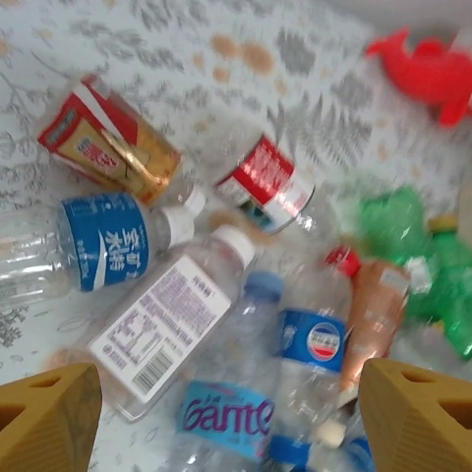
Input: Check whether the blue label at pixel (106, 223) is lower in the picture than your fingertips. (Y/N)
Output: N.
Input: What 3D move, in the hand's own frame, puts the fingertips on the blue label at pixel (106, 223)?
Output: You'd move 7.7 cm left, 2.6 cm down and 15.5 cm forward.
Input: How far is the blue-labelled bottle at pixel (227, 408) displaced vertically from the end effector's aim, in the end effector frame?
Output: Go 13.6 cm down.
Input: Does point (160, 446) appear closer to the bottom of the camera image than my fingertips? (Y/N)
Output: Y.
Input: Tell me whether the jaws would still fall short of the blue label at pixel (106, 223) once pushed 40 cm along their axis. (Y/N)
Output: N
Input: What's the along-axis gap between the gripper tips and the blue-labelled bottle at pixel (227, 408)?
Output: 10.8 cm more.
